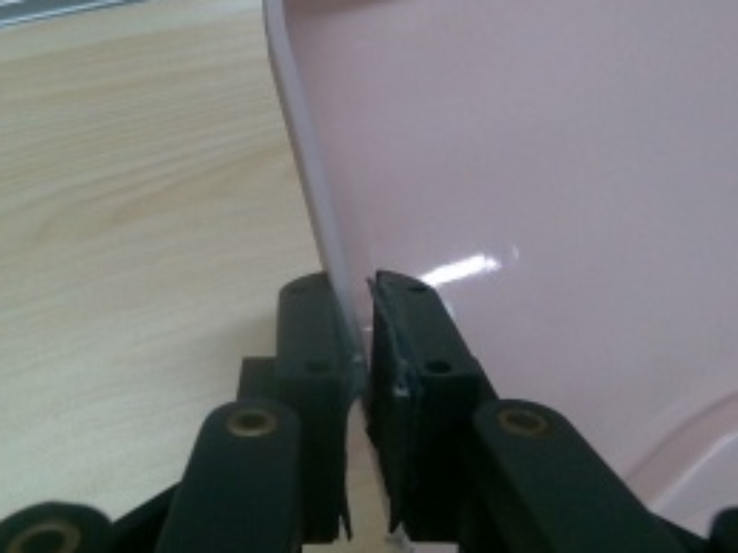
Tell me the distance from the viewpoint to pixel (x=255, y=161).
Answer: 0.285 m
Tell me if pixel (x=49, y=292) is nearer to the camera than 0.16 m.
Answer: no
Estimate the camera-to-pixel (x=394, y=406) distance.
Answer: 0.085 m
